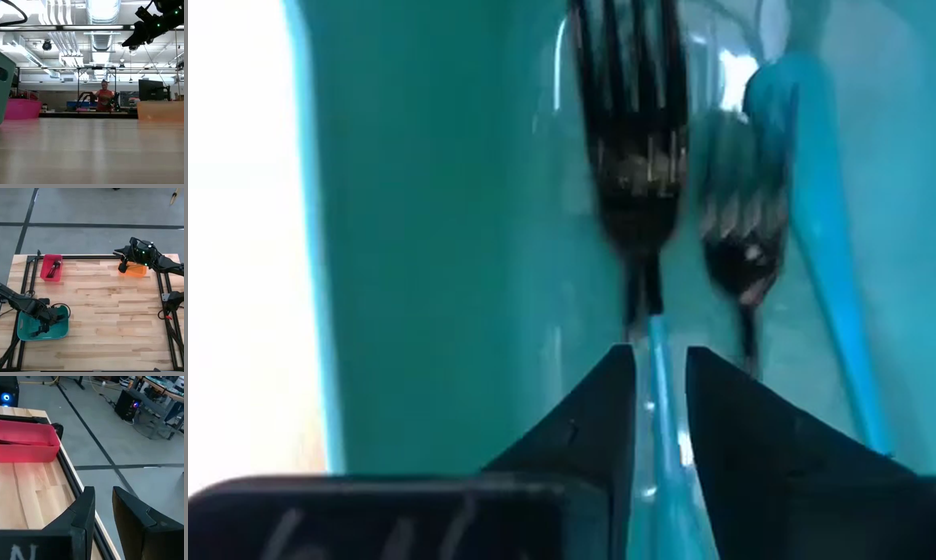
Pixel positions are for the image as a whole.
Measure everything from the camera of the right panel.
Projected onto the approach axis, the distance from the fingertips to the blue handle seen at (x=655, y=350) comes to 31 mm.
